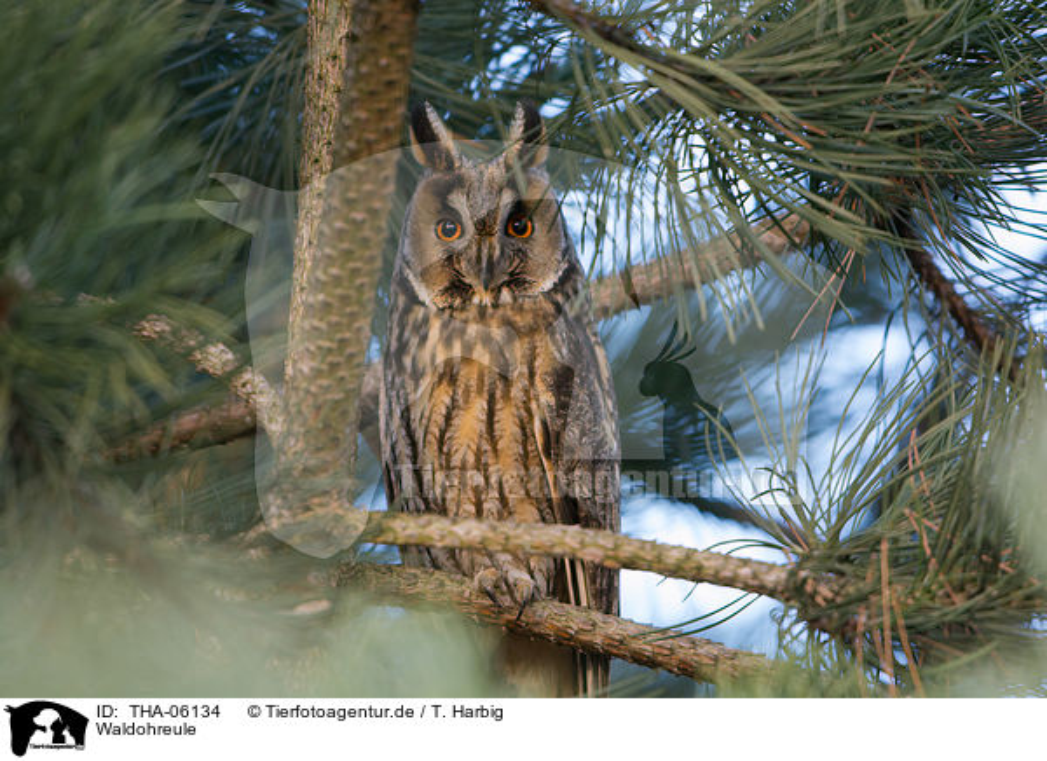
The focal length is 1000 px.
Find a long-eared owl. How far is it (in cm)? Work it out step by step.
Position in the image: (501, 381)
Endpoints: (428, 109), (548, 690)
Size in the image = √((548 − 428)² + (690 − 109)²) = 593 px
Real size ≈ 32.0 cm
Depth = focal length × real size ÷ size in the image = 1000 × 32.0 ÷ 593 = 54.0 cm
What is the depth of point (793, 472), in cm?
38.3
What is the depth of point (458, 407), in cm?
53.9
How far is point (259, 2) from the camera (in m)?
0.50
